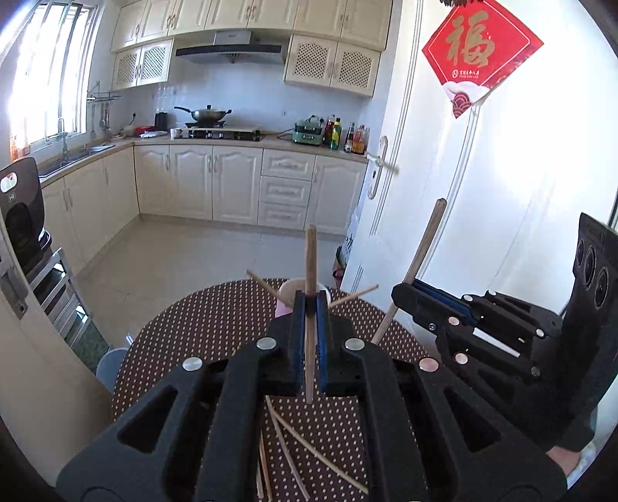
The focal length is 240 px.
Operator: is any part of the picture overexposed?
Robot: yes, the window on the left is blown out to white.
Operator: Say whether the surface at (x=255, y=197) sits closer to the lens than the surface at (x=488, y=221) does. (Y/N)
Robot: N
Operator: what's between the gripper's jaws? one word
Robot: stick
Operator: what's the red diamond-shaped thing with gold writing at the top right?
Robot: it's a hanging decoration with a gold chinese character on it.
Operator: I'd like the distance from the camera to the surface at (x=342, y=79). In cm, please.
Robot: 160
